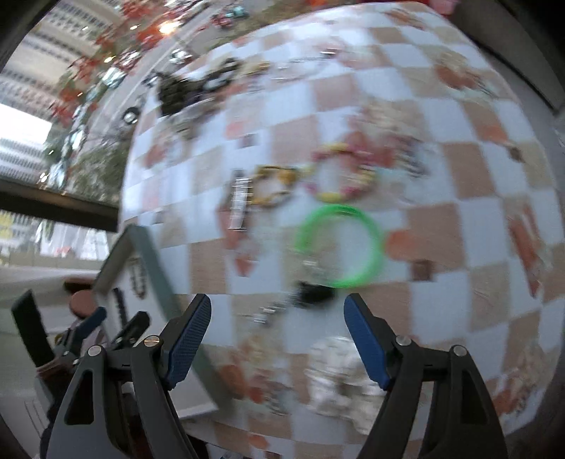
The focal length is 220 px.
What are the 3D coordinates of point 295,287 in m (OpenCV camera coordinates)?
(0.019, 0.046, 0.211)

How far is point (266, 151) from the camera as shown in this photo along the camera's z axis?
0.24 m

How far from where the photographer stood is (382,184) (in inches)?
7.45

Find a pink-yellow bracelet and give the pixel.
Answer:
[343,173]

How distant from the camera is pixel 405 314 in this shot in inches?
6.56

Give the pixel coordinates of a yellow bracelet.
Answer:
(274, 186)

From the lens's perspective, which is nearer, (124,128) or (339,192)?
(339,192)

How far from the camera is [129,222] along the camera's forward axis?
0.34 metres

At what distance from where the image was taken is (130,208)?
340 millimetres

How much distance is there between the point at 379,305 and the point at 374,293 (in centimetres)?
1.2

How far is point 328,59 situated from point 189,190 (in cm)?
28.4

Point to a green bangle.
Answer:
(340, 246)

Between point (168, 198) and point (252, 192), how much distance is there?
150mm

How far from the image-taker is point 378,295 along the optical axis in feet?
0.59

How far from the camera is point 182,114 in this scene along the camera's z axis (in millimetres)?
285

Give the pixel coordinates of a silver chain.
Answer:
[269,315]

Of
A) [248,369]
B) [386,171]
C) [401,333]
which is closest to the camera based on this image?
[401,333]

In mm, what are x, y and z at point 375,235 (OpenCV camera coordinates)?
(91, -5, 186)

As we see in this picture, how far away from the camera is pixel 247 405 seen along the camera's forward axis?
0.21 m

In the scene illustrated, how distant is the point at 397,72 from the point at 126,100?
4.50 metres

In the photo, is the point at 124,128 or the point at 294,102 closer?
the point at 294,102
